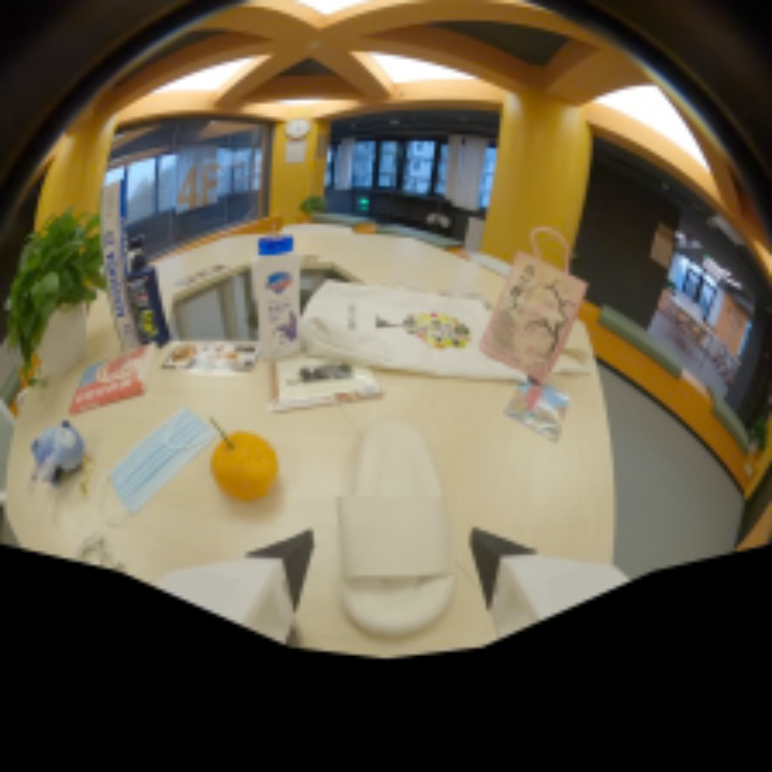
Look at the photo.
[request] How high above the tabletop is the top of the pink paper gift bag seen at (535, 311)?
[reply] 18.6 cm
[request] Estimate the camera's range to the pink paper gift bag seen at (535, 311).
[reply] 48.8 cm
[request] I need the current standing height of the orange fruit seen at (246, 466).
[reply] 6.4 cm
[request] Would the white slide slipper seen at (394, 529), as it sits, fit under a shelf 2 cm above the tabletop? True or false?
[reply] false
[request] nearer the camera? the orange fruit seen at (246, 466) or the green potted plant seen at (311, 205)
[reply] the orange fruit
